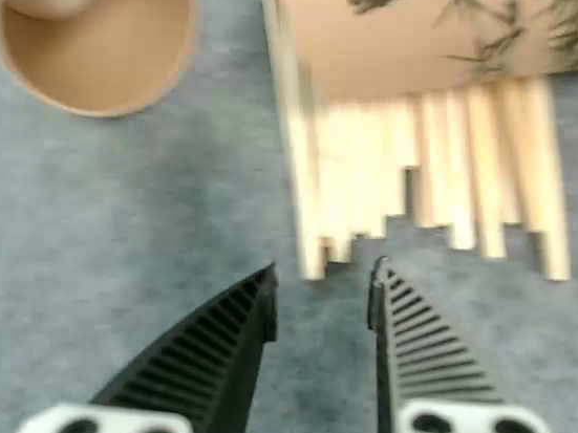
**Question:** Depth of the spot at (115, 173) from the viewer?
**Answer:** around 0.206 metres

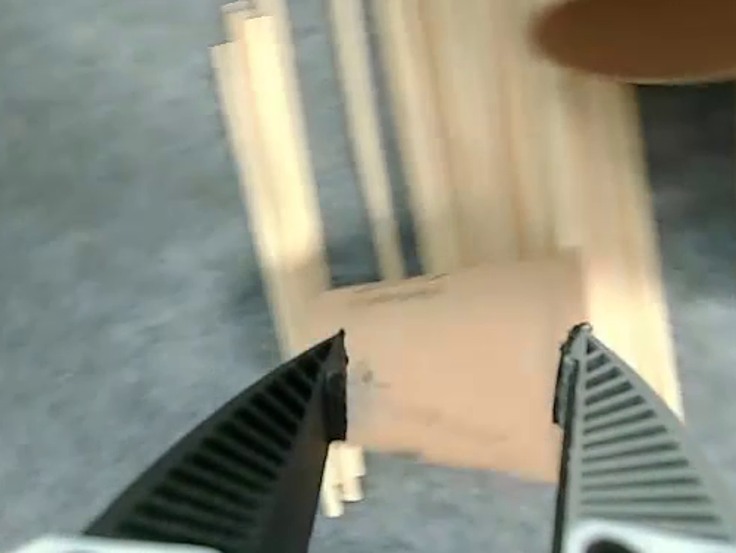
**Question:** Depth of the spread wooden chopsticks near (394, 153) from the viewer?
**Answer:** around 0.239 metres

